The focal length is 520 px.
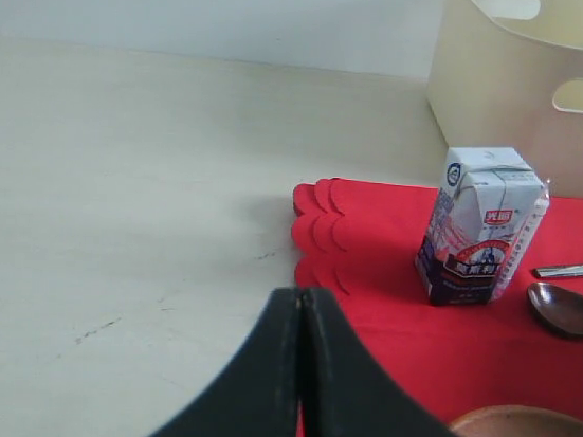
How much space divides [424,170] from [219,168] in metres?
0.196

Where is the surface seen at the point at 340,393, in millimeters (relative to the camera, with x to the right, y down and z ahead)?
(7, 25, 77)

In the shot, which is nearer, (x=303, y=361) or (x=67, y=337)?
(x=303, y=361)

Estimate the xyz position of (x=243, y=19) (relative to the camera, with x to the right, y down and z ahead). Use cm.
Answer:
(-5.9, -24.7, 63.6)

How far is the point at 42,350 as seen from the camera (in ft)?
1.038

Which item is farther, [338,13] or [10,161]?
[338,13]

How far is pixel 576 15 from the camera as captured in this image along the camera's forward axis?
0.575 meters

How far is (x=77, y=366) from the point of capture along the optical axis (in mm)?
310

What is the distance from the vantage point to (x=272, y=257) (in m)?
0.390

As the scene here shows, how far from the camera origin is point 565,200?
1.490 ft

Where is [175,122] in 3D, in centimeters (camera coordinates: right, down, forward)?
(-12.0, -10.0, 53.6)

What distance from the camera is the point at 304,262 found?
375 mm

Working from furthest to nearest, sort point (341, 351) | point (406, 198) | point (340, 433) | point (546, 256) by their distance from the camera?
point (406, 198) → point (546, 256) → point (341, 351) → point (340, 433)

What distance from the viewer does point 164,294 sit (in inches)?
13.98

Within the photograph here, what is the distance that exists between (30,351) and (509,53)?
0.397 meters

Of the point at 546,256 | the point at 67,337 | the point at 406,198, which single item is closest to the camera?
the point at 67,337

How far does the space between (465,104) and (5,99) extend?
463mm

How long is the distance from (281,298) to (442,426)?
4.7 centimetres

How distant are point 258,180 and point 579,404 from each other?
0.289m

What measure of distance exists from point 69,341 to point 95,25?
471 millimetres

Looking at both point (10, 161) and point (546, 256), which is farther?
point (10, 161)

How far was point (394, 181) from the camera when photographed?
0.481 m

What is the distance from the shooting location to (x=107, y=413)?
0.949ft
